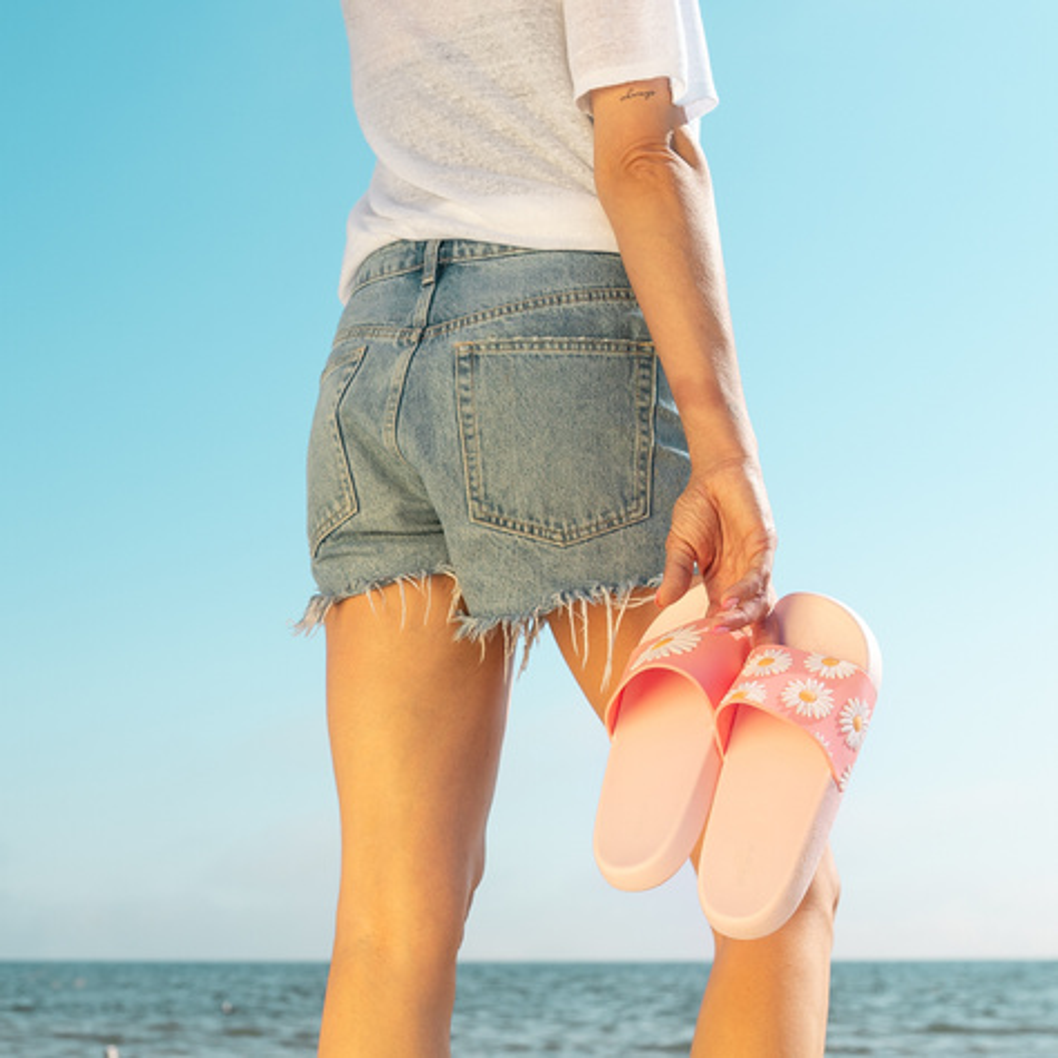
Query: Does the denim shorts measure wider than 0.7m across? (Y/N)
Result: N.
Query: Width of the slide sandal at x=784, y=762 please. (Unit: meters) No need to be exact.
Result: 0.1m.
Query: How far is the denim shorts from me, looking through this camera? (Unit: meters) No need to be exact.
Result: 1.6m.
